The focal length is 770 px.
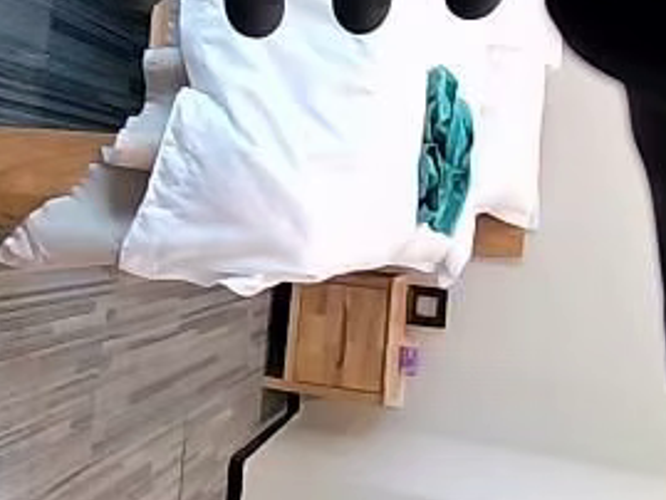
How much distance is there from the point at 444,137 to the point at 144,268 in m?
0.376

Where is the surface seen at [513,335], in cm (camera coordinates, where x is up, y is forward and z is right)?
(-26.3, 241.9, 56.5)

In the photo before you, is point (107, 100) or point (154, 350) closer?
point (107, 100)

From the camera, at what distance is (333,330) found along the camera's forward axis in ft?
7.382

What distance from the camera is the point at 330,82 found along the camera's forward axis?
2.656 feet

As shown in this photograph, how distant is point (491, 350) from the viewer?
2433 millimetres

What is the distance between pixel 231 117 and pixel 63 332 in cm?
57.3

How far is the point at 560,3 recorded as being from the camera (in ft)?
0.227

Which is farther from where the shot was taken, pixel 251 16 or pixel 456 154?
pixel 456 154

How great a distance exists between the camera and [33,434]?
1.205 meters

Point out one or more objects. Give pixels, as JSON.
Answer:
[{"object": "teal garment", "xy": [449, 149]}]

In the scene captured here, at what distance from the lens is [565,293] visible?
7.836ft

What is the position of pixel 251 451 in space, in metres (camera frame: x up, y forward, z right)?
(-0.539, 2.150, -0.217)

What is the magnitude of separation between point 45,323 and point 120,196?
371 millimetres

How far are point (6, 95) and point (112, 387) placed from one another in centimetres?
59.6

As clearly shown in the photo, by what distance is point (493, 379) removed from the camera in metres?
2.426

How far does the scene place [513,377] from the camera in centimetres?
241.2
